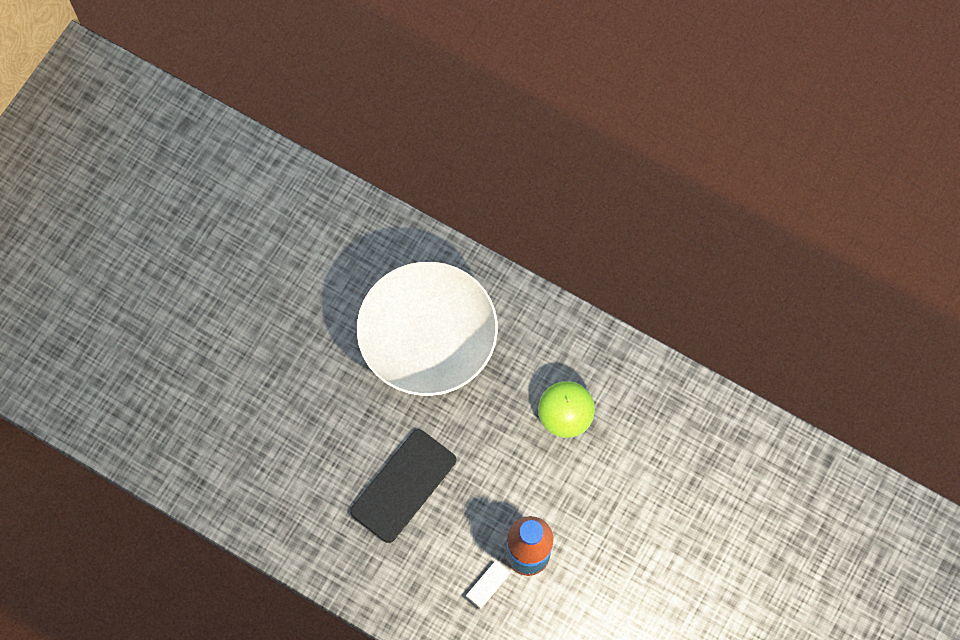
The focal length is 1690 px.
In this image, the depth of the phone seen at (403, 486) is roughly two hundred thirty-three centimetres.
In this image, the depth of the bottle seen at (529, 545) is roughly two hundred eighteen centimetres.
In this image, the depth of the spot at (441, 326) is roughly two hundred forty-one centimetres.
In this image, the depth of the bowl seen at (427, 328) is roughly two hundred forty-one centimetres.
In this image, the depth of the block seen at (488, 584) is roughly two hundred twenty-eight centimetres.
In this image, the depth of the spot at (17, 4) is roughly two hundred forty centimetres.
